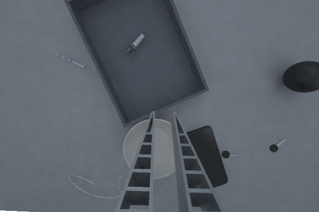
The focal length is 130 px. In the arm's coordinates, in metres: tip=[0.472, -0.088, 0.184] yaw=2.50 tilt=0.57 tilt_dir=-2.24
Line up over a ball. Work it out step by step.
Ball: at (306, 76)
Where the gripper would land: (157, 99)
Error right in the picture: about 0.287 m
Error up in the picture: about 0.061 m
Picture right, in the arm's axes = (cos(yaw), sin(yaw)) = (cos(2.50), sin(2.50)) = (-0.801, 0.598)
Picture up, in the arm's axes = (-sin(yaw), cos(yaw)) = (-0.598, -0.801)
Move = error right * picture right + error up * picture up = 0.287 * (-0.801, 0.598) + 0.061 * (-0.598, -0.801) = (-0.266, 0.123) m
New position = tip + move = (0.472, -0.088) + (-0.266, 0.123) = (0.206, 0.035) m
Distance to move = sqrt((-0.266)^2 + 0.123^2) = 0.293 m
Already lined up (within 0.02 m)? 0.293 >= 0.02, so no
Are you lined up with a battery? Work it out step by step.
Battery: at (135, 43)
Where the gripper would land: (157, 99)
Error right in the picture: about -0.052 m
Error up in the picture: about 0.120 m
Picture right, in the arm's axes = (cos(yaw), sin(yaw)) = (cos(2.50), sin(2.50)) = (-0.801, 0.598)
Picture up, in the arm's axes = (-sin(yaw), cos(yaw)) = (-0.598, -0.801)
Move = error right * picture right + error up * picture up = -0.052 * (-0.801, 0.598) + 0.120 * (-0.598, -0.801) = (-0.030, -0.127) m
New position = tip + move = (0.472, -0.088) + (-0.030, -0.127) = (0.442, -0.215) m
Distance to move = sqrt((-0.030)^2 + (-0.127)^2) = 0.130 m
Lined up (within 0.02 m)? 0.130 >= 0.02, so no
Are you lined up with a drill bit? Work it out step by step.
Drill bit: at (73, 61)
Where the gripper would land: (157, 99)
Error right in the picture: about -0.191 m
Error up in the picture: about 0.079 m
Picture right, in the arm's axes = (cos(yaw), sin(yaw)) = (cos(2.50), sin(2.50)) = (-0.801, 0.598)
Picture up, in the arm's axes = (-sin(yaw), cos(yaw)) = (-0.598, -0.801)
Move = error right * picture right + error up * picture up = -0.191 * (-0.801, 0.598) + 0.079 * (-0.598, -0.801) = (0.106, -0.177) m
New position = tip + move = (0.472, -0.088) + (0.106, -0.177) = (0.578, -0.265) m
Distance to move = sqrt(0.106^2 + (-0.177)^2) = 0.206 m
Lined up (within 0.02 m)? 0.206 >= 0.02, so no
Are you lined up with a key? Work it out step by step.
Key: at (227, 154)
Where the gripper would land: (157, 99)
Error right in the picture: about 0.179 m
Error up in the picture: about -0.129 m
Picture right, in the arm's axes = (cos(yaw), sin(yaw)) = (cos(2.50), sin(2.50)) = (-0.801, 0.598)
Picture up, in the arm's axes = (-sin(yaw), cos(yaw)) = (-0.598, -0.801)
Move = error right * picture right + error up * picture up = 0.179 * (-0.801, 0.598) + (-0.129) * (-0.598, -0.801) = (-0.066, 0.210) m
New position = tip + move = (0.472, -0.088) + (-0.066, 0.210) = (0.406, 0.122) m
Distance to move = sqrt((-0.066)^2 + 0.210^2) = 0.220 m
Lined up (within 0.02 m)? 0.220 >= 0.02, so no
